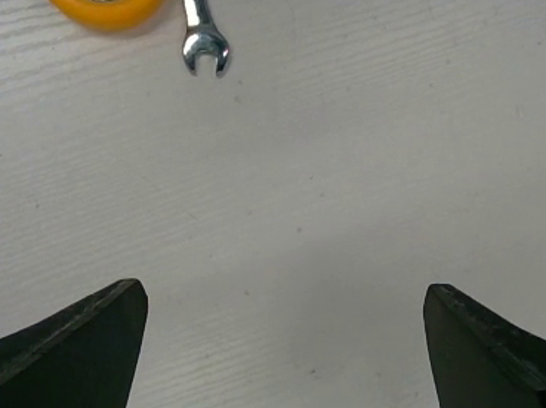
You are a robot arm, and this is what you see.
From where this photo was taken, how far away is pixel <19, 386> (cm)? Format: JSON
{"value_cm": 8.7}
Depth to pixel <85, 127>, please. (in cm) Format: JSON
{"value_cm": 25.8}
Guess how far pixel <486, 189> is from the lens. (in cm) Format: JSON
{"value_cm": 29.1}
